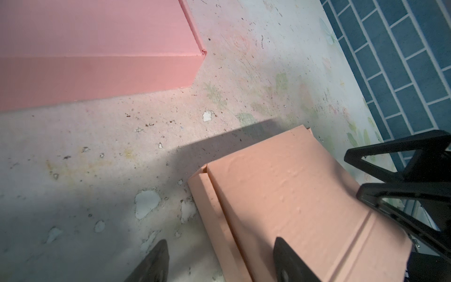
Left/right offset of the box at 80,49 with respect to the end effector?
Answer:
3.2 inches left.
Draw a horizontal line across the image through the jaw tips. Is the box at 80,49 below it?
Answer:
No.
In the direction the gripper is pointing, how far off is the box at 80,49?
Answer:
2.0 inches.
